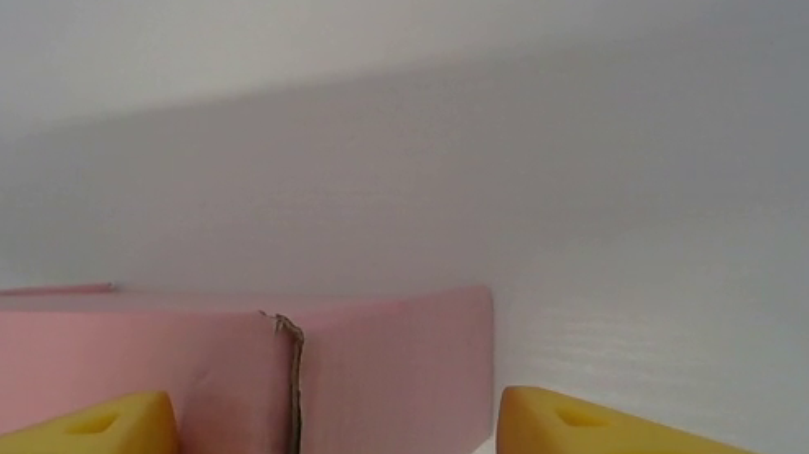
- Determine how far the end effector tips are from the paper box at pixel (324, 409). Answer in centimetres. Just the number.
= 0.3
